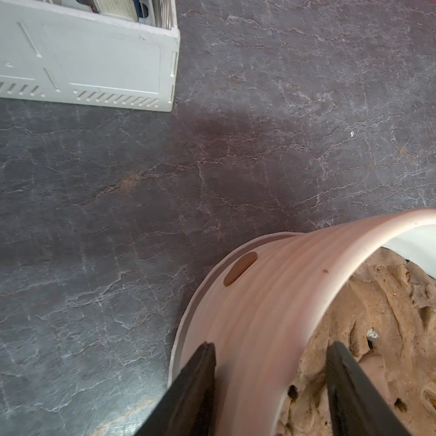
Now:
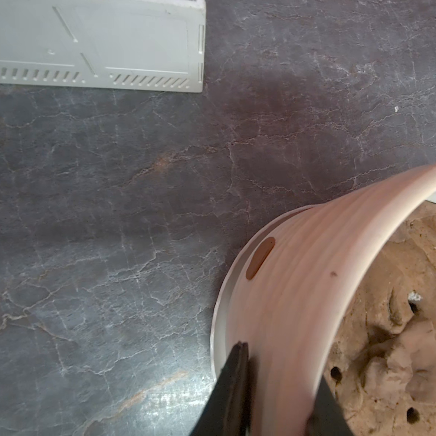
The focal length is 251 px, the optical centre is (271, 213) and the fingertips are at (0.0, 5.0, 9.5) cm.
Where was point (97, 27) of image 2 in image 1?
[65, 45]
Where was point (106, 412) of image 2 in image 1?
out of view
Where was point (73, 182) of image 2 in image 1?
[28, 200]
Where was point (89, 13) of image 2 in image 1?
[59, 32]
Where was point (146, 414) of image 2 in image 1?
out of view
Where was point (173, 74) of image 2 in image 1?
[143, 93]
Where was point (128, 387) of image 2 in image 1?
[88, 422]
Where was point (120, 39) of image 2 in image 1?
[89, 58]
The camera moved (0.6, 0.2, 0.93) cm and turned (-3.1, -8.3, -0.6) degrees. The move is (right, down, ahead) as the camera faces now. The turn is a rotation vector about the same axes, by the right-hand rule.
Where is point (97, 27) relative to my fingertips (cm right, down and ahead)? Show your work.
Same point in image 1: (65, 45)
Lens distortion: small
Without the rotation = (65, 45) rotated by (3.1, 8.3, 0.6) degrees = (115, 41)
Shift in x = 115 - 97 = 18 px
Pixels from centre = 115 - 271 = -156 px
Depth = (focal length * move right - pixels from centre * move ahead) / shift = (251 * 0.6 - (-156) * 0.93) / 18 = (150.6 - (-145.08)) / 18 = 295.68 / 18 = 16.4 cm
Right of the camera ≈ -11.5 cm
Down from the camera ≈ -11.5 cm
From the fingertips = (right, down, depth) - fingertips = (-11.5, -11.5, 16.4) - (0.0, 5.0, 9.5) = (-11.5, -16.5, 6.9) cm
Is that point where the fingertips would close? no
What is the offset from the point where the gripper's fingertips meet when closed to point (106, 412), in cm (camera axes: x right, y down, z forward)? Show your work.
Same point in image 1: out of view, so can't triangulate
Depth by eye ≈ 19.1 cm
Right of the camera ≈ -12.6 cm
Down from the camera ≈ 14.3 cm
From the fingertips = (right, down, depth) - fingertips = (-12.6, 14.3, 19.1) - (0.0, 5.0, 9.5) = (-12.6, 9.3, 9.6) cm
Is that point where the fingertips would close? no
